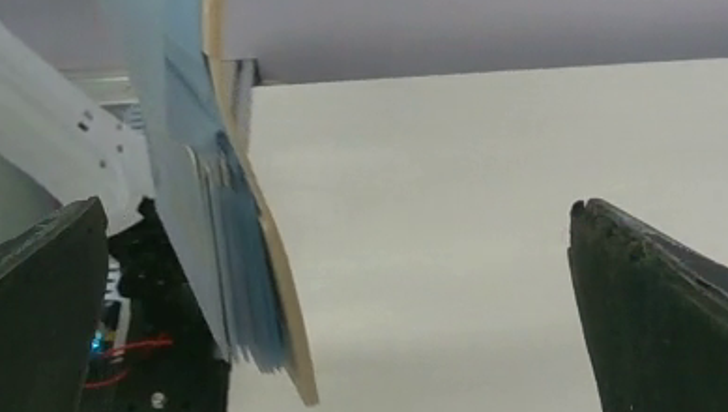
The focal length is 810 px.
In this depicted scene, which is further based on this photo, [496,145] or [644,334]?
[496,145]

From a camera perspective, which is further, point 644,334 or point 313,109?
point 313,109

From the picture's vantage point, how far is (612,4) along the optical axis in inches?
32.48

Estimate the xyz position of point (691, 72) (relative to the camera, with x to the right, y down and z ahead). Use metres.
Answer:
(0.334, -0.138, 0.822)

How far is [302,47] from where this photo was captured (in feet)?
2.814

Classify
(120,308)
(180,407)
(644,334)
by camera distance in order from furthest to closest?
(120,308), (180,407), (644,334)

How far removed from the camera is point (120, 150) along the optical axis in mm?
535

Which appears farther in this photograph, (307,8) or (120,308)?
(307,8)

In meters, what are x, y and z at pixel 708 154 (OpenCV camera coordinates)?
(0.316, -0.049, 0.748)

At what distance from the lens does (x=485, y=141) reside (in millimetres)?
772

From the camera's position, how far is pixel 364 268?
2.245 ft

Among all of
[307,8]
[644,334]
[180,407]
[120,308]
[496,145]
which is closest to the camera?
[644,334]

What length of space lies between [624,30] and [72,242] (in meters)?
0.814

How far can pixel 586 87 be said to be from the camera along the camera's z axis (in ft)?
2.675

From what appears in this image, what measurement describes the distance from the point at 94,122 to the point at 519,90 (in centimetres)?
45.1

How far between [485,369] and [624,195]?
0.217 m

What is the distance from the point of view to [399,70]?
34.86 inches

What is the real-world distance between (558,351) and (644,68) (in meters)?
0.353

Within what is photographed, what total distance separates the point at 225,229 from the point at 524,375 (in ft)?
1.529

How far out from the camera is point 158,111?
0.633ft

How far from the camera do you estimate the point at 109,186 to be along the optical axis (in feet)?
1.708

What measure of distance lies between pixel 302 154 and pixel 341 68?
156 mm

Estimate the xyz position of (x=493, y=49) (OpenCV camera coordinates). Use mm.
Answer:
(140, -170, 867)
